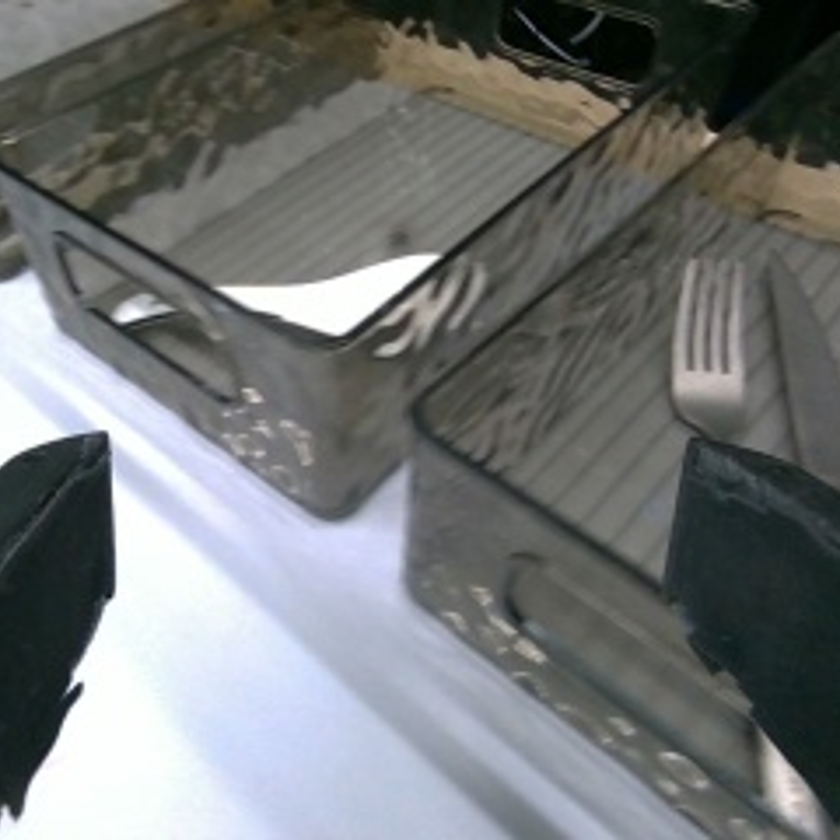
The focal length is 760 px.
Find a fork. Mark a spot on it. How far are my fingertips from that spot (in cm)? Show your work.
Where the fingertips would meet: at (374, 464), depth ≈ 11.2 cm
Fork: at (708, 358), depth ≈ 26.9 cm
Forward = object depth − fingertip depth = 26.9 − 11.2 = 15.7 cm
Right of the fingertips ≈ 13.1 cm
Down from the fingertips ≈ -2.8 cm
Straight-line distance = √(forward² + right² + down²) = √(15.7² + 13.1² + (-2.8)²) = 20.6 cm
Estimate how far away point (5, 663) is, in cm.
6.6
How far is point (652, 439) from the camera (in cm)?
25.0
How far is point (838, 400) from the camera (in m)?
0.256
